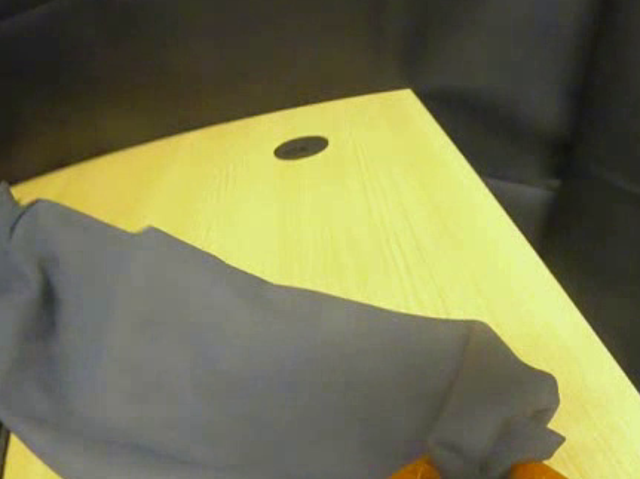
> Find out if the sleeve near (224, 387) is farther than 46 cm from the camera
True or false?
False
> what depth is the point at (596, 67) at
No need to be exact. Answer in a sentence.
The z-distance from the camera to the point at (596, 67) is 49 cm.
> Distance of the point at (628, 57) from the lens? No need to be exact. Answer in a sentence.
Seen from the camera, the point at (628, 57) lies at a depth of 43 cm.
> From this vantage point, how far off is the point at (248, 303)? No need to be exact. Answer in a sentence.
The depth of the point at (248, 303) is 25 cm.
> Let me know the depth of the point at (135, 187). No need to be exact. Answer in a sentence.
The depth of the point at (135, 187) is 47 cm.
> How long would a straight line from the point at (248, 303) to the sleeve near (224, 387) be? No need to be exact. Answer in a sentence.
The actual distance between the point at (248, 303) and the sleeve near (224, 387) is close to 6 cm.
